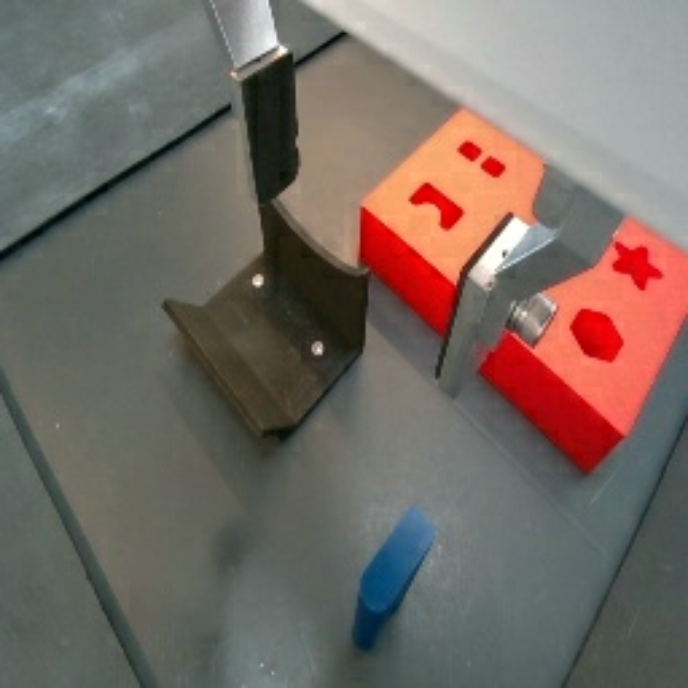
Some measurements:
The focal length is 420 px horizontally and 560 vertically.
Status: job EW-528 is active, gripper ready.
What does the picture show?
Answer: It shows gripper parts above a grey surface holding a red block with shaped holes, a dark curved bracket and a small blue piece.
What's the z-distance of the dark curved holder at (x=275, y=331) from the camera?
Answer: 34.8 centimetres or so.
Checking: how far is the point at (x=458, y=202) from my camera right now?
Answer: Close to 35.2 centimetres.
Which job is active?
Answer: Job EW-528
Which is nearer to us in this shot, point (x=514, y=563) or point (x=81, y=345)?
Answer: Point (x=514, y=563) is closer to the camera.
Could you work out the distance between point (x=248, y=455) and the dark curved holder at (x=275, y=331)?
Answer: Best guess: 8.1 centimetres.
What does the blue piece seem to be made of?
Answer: It seems to be made of plastic.
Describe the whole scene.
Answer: A wrist or gripper camera looks down at a grey surface with gripper fingers reaching into view. A red-orange block with shaped cutouts sits on the right, and a dark curved bracket with two small screws is on the left. A slim blue piece stands near the bottom.
